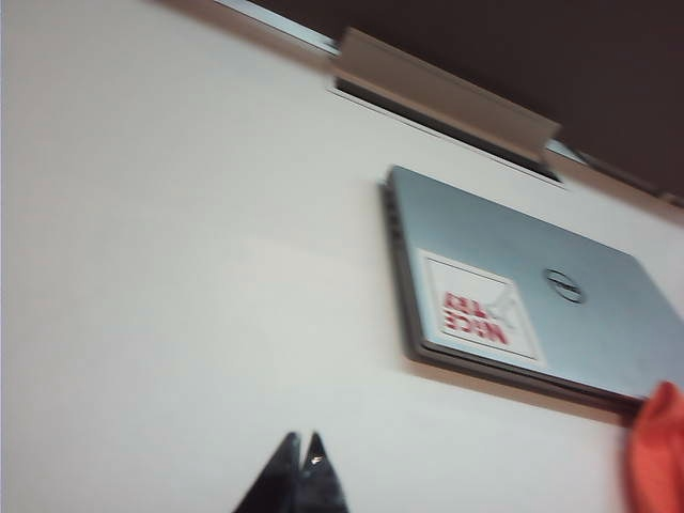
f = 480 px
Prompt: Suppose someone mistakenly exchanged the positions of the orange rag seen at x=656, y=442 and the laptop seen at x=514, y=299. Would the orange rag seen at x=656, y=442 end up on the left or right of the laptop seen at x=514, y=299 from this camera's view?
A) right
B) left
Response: B

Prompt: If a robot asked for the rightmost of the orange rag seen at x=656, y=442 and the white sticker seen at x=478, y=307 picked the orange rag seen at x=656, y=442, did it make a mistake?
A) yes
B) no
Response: B

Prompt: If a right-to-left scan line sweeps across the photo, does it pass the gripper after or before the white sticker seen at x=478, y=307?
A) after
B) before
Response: A

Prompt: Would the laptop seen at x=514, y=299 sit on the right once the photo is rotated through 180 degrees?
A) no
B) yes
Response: A

